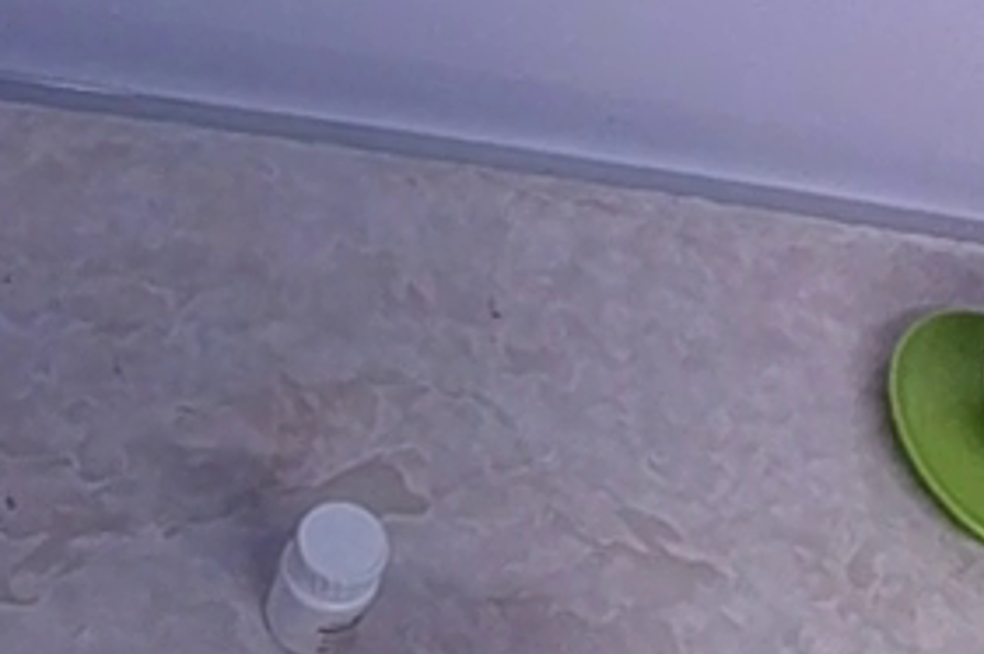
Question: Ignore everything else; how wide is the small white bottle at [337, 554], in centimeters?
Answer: 3.1 cm

